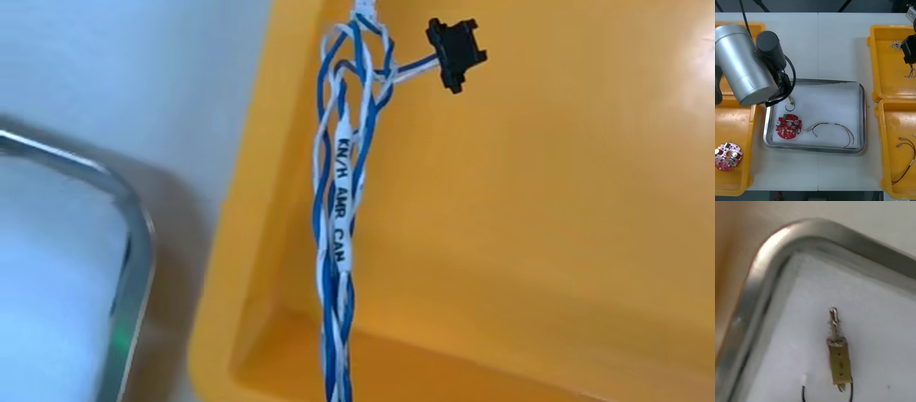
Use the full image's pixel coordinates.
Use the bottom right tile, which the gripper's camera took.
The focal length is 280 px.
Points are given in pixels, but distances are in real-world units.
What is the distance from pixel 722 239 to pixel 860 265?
0.10 metres

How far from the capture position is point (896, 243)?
7.76 inches

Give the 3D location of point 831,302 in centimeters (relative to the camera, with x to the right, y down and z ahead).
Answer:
(1.1, 0.1, 19.5)

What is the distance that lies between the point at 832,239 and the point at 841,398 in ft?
0.39

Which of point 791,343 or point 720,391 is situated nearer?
point 720,391

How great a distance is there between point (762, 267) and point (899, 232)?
0.325 ft

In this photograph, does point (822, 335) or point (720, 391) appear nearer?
point (720, 391)

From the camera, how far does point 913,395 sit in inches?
8.37

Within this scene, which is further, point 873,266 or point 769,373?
point 769,373

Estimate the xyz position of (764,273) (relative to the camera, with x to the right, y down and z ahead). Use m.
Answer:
(-0.030, -0.016, 0.162)

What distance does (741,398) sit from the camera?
19.9cm

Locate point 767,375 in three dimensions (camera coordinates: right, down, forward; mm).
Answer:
(-35, 55, 199)

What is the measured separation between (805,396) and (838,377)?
0.03 meters

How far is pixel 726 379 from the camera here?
170 millimetres

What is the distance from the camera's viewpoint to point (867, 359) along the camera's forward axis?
0.671ft

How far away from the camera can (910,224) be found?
0.20 meters

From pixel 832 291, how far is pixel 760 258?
58 millimetres

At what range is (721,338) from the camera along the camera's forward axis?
19.6 cm

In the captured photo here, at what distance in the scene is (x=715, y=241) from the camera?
186 millimetres

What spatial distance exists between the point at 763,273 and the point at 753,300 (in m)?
0.02

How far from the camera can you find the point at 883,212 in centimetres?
19.3
